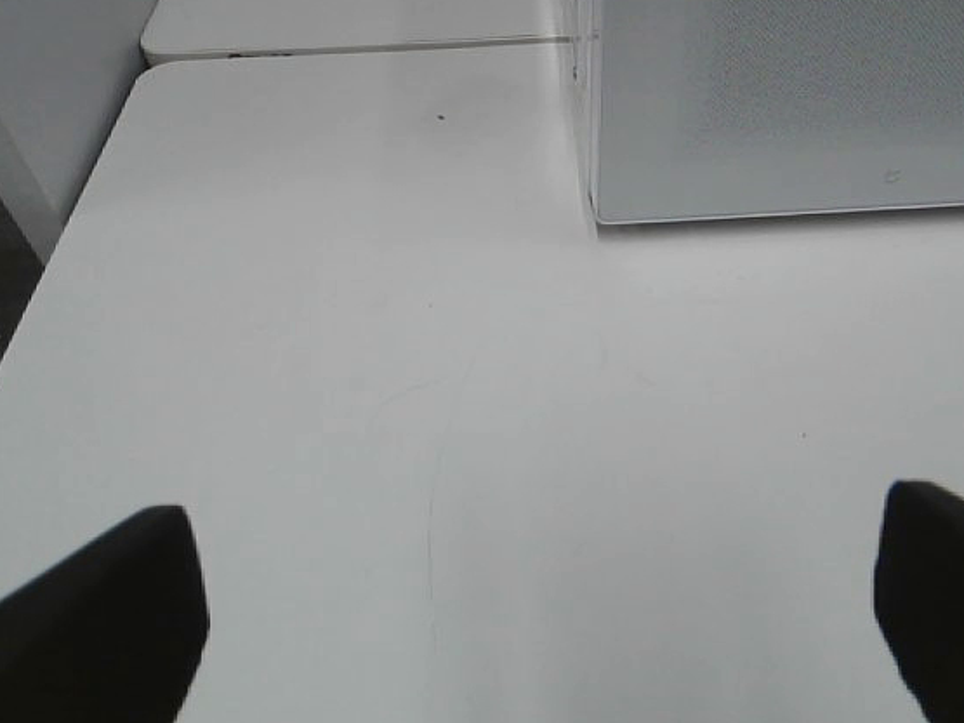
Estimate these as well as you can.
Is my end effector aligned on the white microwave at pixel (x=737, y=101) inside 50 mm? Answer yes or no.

No.

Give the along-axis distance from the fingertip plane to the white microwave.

387 mm.

